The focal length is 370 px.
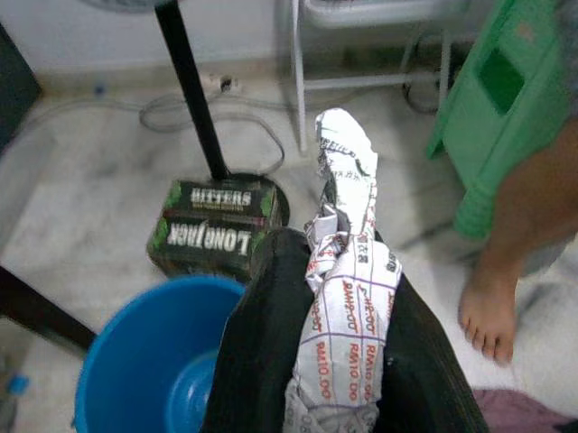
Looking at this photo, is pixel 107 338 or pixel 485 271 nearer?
pixel 107 338

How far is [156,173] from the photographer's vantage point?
1005mm

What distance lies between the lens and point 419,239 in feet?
2.771

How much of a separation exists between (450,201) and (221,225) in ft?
1.842

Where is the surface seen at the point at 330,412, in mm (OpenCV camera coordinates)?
(6, 30, 55)

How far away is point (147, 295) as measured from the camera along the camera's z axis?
54.4 centimetres

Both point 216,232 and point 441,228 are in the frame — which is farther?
point 441,228

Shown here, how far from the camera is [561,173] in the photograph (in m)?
0.444

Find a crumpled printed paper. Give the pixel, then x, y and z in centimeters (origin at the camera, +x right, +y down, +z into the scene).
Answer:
[348,262], at (1.0, 0.8, 6.4)

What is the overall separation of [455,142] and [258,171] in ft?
1.622

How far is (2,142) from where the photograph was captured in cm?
107.8

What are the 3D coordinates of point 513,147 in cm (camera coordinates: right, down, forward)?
(40.1, -11.9, 65.5)

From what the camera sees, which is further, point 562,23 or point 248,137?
point 248,137

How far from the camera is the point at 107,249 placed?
2.868 feet

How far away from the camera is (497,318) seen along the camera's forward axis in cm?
68.0

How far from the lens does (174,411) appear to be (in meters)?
0.649

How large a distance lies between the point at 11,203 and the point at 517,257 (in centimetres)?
117.9

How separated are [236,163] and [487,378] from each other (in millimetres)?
755
